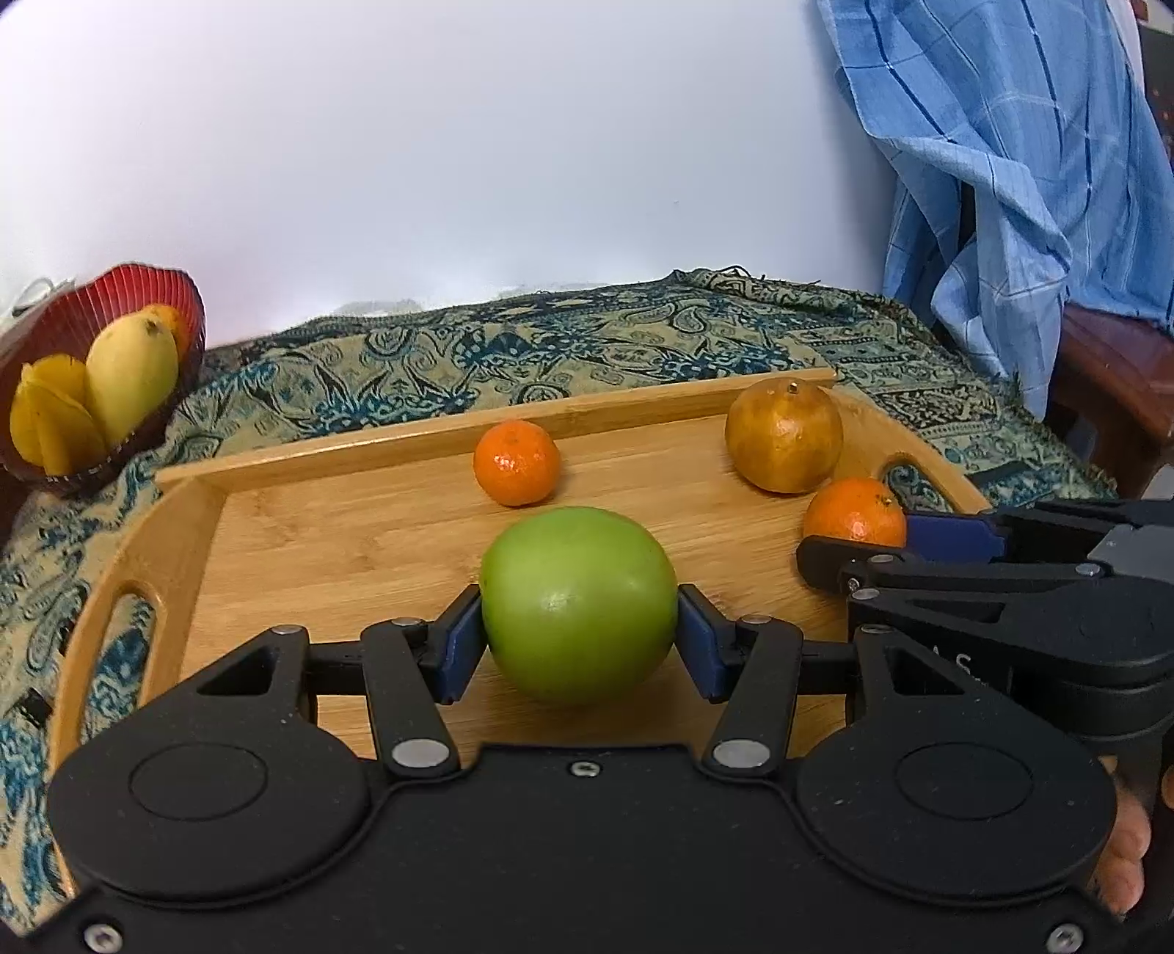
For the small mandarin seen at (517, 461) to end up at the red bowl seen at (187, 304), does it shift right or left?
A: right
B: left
B
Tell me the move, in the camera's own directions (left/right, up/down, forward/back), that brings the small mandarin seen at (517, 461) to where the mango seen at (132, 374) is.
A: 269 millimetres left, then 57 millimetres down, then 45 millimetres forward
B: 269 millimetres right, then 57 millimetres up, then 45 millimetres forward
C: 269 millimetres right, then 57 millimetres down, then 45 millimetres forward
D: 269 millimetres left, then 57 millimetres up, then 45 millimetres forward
D
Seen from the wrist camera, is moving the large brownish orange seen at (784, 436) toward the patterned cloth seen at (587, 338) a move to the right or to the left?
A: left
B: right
A
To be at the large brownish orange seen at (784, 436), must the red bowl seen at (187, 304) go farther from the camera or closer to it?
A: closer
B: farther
A
